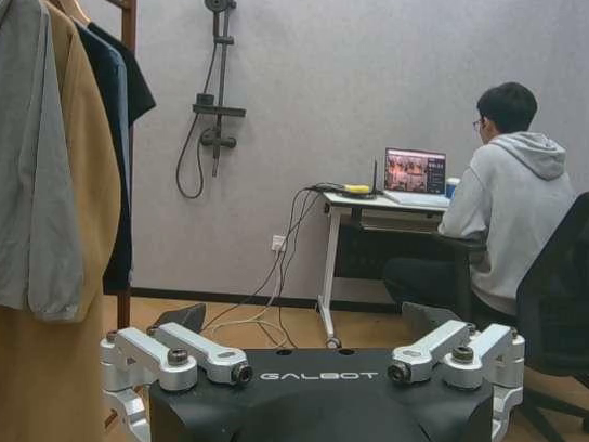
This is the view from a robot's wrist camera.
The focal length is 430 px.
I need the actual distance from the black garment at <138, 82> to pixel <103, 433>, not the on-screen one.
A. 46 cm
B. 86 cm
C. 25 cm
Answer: B
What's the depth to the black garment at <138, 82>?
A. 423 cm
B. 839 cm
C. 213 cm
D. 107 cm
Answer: D
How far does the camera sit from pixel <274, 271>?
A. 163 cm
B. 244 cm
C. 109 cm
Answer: B
